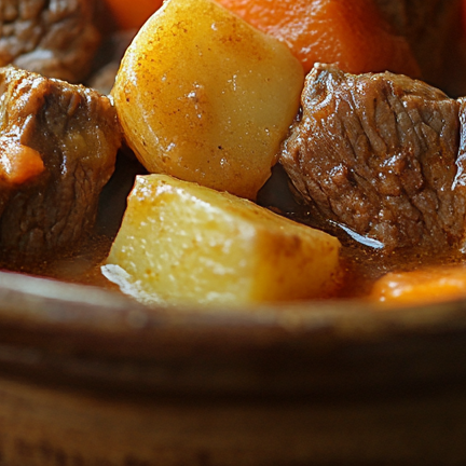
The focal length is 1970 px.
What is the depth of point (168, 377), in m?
0.239
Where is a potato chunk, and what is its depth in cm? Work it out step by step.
Location: (215, 248)
Opposite edges: (118, 235), (337, 269)
Apparent span = √((337 − 118)² + (269 − 235)²) = 222 px
Actual span ≈ 3.1 cm
Distance from the camera = focal length × actual span / apparent span = 1970 × 3.1 / 222 = 27.5 cm
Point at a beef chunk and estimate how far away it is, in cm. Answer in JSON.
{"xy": [401, 161], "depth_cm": 29.4}
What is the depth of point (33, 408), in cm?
24.8
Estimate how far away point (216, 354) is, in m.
0.237
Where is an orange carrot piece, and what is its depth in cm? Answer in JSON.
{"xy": [465, 278], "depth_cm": 27.5}
